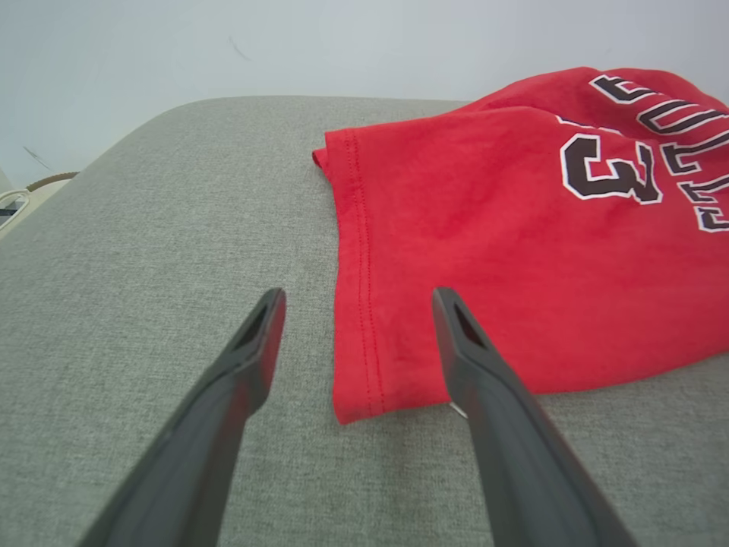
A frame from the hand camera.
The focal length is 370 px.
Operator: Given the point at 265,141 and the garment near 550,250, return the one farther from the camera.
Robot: The point at 265,141 is the farther one.
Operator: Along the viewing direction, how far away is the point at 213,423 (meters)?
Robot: I'd say 0.065 m.
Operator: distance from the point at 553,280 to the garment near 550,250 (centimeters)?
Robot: I get 1.9 cm.
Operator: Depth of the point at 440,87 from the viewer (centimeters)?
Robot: Looks like 52.1 cm.
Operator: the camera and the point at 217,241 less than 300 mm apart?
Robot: Yes.
